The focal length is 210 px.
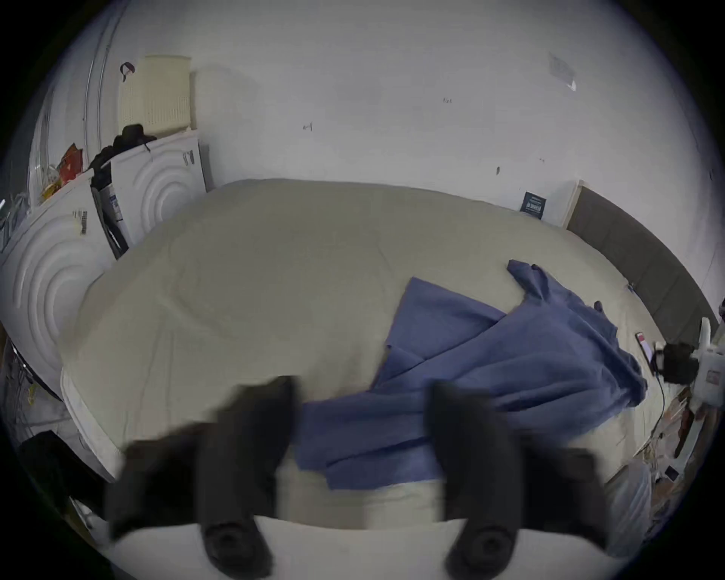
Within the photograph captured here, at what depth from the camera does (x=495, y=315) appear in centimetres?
29.7

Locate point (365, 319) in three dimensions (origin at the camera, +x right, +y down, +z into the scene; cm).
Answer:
(0.4, 4.0, 29.4)

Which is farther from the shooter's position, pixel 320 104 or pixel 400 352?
pixel 320 104

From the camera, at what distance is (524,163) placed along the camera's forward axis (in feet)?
2.581

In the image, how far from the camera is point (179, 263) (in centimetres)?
36.8

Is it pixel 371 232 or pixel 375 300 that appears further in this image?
pixel 371 232

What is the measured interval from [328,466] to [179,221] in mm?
848

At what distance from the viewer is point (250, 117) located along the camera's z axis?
749 mm

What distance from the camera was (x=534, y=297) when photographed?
0.333 meters

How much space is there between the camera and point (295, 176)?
972 millimetres

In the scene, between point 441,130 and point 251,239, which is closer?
point 251,239

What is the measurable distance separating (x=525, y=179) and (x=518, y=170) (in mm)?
78

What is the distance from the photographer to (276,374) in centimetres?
22.3

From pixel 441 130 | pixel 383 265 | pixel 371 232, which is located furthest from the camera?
pixel 441 130

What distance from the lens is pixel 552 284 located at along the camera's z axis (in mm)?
335

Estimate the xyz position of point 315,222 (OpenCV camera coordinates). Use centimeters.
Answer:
(-12.1, -17.4, 52.2)

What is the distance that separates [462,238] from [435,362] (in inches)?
15.91

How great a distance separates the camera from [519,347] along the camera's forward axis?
246 mm

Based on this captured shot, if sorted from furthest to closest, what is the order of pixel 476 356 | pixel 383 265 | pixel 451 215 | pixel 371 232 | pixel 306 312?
pixel 451 215, pixel 371 232, pixel 383 265, pixel 306 312, pixel 476 356

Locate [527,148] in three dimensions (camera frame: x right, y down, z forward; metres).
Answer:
(0.859, -0.742, 0.731)

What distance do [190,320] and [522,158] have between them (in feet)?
4.672

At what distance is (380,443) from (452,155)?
1124mm

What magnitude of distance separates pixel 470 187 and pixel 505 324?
0.945 m
